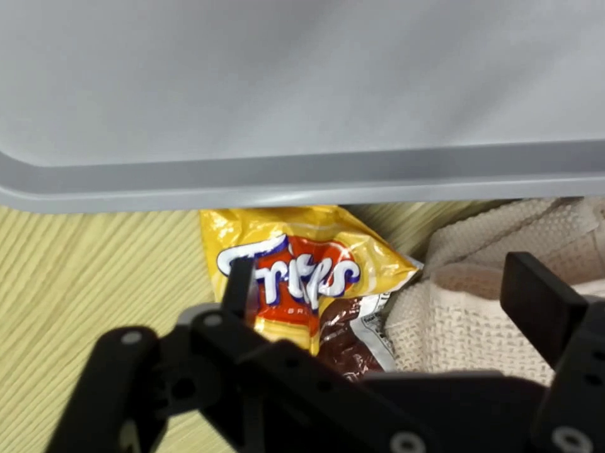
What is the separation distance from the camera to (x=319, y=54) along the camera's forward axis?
0.643ft

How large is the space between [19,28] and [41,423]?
324mm

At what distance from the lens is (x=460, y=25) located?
0.609 feet

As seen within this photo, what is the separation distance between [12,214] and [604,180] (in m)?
0.303

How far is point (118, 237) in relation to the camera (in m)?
0.264

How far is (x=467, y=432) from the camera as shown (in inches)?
3.12

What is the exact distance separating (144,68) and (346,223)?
119 millimetres

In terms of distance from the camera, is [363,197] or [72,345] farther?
[72,345]

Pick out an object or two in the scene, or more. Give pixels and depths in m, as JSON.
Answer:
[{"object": "yellow snack bag", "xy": [314, 263], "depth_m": 0.226}, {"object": "cloth", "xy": [465, 334], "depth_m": 0.210}]

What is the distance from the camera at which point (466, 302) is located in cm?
20.4

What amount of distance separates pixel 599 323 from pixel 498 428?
0.045m

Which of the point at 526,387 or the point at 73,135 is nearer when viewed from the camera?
the point at 526,387

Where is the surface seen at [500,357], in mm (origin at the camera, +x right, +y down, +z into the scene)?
(88, 58, 207)

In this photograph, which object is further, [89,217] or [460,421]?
[89,217]

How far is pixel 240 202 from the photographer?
0.731 ft

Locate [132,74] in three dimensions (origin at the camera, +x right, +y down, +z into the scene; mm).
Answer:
(-77, -69, 207)

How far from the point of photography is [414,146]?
0.216m

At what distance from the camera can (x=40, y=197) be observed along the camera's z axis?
231 millimetres
